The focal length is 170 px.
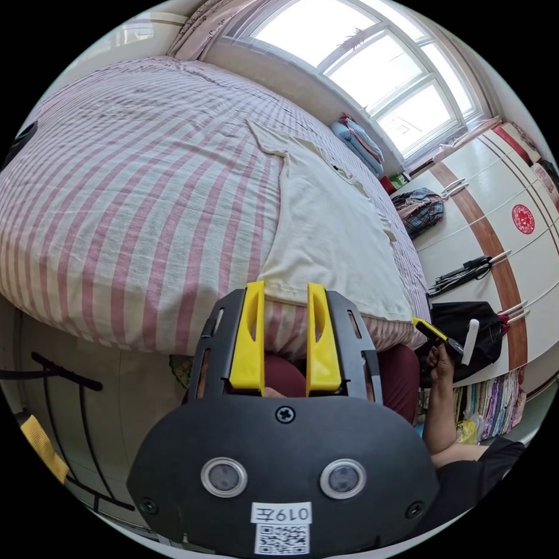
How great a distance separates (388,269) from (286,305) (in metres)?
0.56

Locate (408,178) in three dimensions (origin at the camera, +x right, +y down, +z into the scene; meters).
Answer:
(2.394, -1.890, 2.252)

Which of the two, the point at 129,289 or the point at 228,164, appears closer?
the point at 129,289

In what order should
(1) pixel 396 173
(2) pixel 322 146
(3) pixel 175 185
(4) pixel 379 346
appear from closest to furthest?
1. (3) pixel 175 185
2. (4) pixel 379 346
3. (2) pixel 322 146
4. (1) pixel 396 173

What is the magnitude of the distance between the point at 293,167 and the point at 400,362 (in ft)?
2.71

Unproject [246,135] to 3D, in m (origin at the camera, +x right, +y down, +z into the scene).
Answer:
(-0.116, -0.508, 0.462)

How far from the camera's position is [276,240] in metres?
0.31

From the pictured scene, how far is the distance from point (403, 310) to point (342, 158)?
3.970 feet

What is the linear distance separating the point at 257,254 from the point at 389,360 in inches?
25.81

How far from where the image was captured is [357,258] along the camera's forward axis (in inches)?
18.81

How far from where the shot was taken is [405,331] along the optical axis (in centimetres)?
55.3

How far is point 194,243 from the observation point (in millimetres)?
233

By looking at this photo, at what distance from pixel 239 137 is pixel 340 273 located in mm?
527

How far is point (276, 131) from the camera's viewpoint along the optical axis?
610 millimetres

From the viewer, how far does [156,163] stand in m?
0.23

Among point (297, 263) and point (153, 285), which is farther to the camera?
point (297, 263)

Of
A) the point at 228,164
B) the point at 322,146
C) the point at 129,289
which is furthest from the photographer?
the point at 322,146

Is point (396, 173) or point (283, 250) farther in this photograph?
point (396, 173)

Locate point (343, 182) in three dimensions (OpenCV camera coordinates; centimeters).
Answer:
(33.3, -50.2, 75.8)

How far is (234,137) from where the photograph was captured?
0.42m

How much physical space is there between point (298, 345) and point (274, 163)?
52.1 cm

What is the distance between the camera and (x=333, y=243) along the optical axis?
43.0 cm

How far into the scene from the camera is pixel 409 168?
2262 mm
